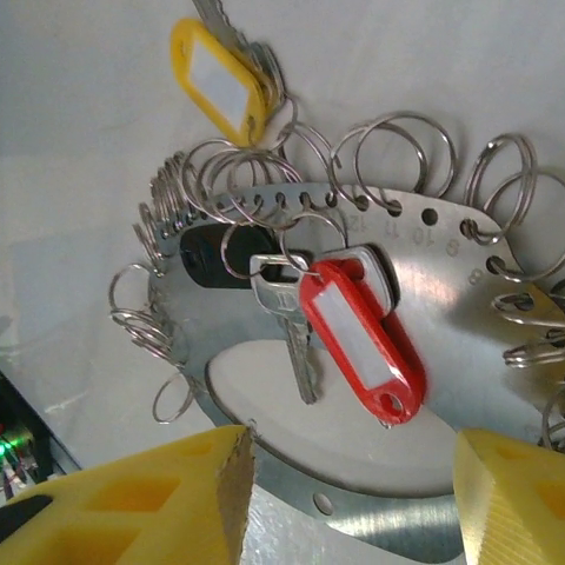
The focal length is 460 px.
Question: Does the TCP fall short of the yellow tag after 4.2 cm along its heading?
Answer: yes

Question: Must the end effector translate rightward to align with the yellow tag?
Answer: no

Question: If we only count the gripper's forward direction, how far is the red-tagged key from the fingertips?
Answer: about 4.0 cm

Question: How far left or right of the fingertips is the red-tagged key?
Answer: 0.3 cm left

